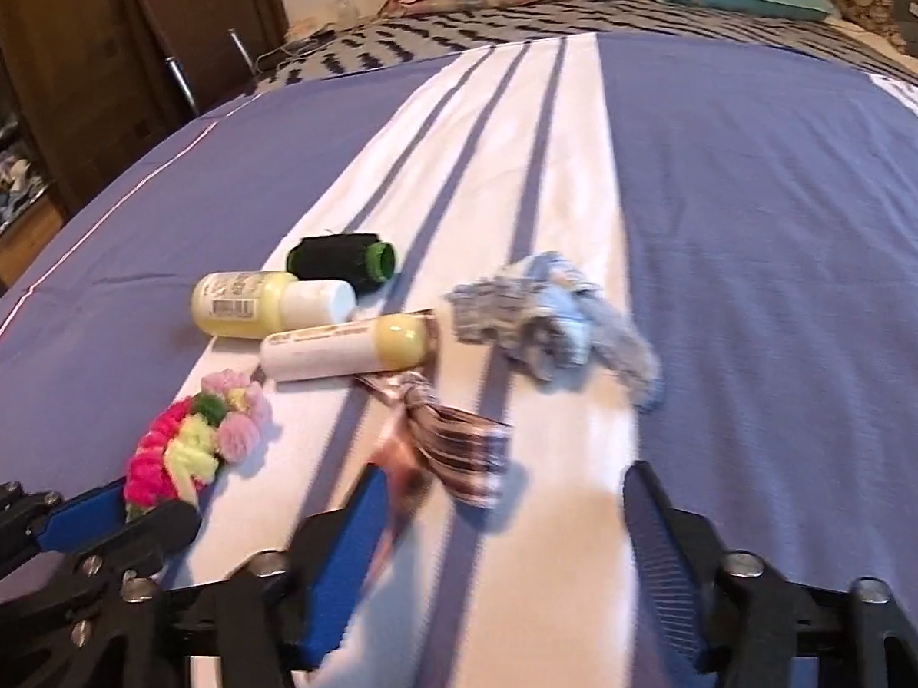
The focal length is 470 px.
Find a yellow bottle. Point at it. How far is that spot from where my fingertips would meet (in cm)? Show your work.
Where the fingertips would meet: at (505, 487), depth ~ 12.9 cm
Yellow bottle: at (397, 342), depth ~ 16.9 cm
Forward = object depth - fingertip depth = 16.9 - 12.9 = 4.0 cm
Right of the fingertips ~ -3.9 cm
Down from the fingertips ~ -4.2 cm
Distance = sqrt(forward**2 + right**2 + down**2) = sqrt(4.0**2 + (-3.9)**2 + (-4.2)**2) = 7.0 cm
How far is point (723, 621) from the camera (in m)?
0.062
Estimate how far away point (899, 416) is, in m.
0.121
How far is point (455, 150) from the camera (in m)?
0.321
